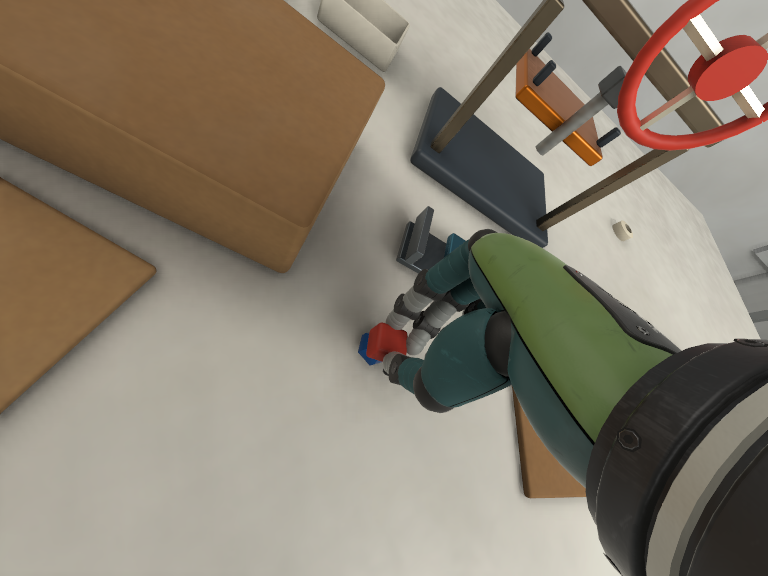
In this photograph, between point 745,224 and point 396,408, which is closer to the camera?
point 396,408

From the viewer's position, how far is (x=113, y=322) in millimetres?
154

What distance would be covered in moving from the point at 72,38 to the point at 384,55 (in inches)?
12.73

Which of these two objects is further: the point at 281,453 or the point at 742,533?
the point at 281,453

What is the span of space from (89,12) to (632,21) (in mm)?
336

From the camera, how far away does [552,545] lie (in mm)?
238

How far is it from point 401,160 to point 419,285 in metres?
0.21

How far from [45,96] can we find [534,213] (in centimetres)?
44.4

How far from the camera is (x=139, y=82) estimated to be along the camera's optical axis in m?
0.14

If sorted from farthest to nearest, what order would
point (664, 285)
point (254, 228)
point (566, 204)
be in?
point (664, 285), point (566, 204), point (254, 228)

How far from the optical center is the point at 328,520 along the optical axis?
0.17m

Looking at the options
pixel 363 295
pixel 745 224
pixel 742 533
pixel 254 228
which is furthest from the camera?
pixel 745 224

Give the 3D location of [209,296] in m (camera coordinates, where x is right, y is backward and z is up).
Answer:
(-0.112, -0.181, -0.005)

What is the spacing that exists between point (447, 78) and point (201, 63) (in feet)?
1.40

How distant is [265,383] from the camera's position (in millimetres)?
178

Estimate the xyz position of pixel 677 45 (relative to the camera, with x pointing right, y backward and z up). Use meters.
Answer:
(0.976, -0.935, 0.806)

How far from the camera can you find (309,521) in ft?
0.54

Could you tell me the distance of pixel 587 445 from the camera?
62 mm

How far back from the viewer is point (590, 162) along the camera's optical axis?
30.5 cm

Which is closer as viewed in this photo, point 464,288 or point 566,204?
point 464,288

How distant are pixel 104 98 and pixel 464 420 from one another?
0.983 feet

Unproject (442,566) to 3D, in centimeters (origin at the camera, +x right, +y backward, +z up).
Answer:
(4.0, -19.0, -18.8)

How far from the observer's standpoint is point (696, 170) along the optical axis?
122.4cm
